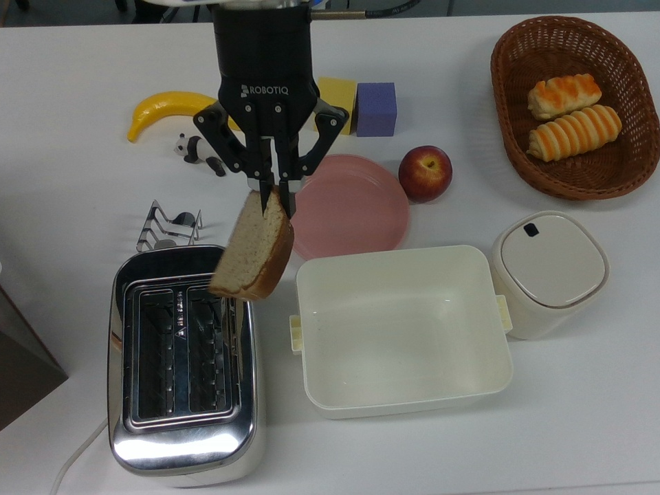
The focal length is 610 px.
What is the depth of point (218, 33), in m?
0.462
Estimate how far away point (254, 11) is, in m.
0.496
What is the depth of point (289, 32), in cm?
45.3
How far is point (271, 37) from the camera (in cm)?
44.8
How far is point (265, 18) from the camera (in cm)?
44.1
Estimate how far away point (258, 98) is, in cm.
49.5
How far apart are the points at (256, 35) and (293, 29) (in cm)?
2.8
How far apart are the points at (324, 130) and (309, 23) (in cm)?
8.2
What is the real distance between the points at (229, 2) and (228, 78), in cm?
5.4
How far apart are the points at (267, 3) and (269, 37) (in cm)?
2.4
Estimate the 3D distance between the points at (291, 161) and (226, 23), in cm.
12.1
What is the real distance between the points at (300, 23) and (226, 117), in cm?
10.9
